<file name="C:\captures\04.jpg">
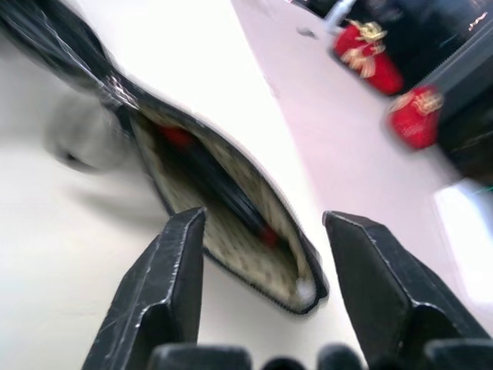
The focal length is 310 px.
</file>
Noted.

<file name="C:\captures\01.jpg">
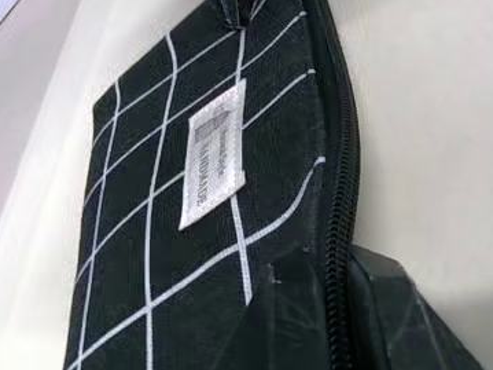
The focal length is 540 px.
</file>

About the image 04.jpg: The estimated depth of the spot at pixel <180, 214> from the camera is 8.8 cm.
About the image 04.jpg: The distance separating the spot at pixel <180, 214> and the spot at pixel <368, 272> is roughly 5.1 cm.
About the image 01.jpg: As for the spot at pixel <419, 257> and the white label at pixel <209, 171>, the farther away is the white label at pixel <209, 171>.
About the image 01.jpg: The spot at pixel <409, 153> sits 12.8 cm from the camera.
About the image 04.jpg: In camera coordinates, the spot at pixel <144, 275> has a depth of 6.4 cm.
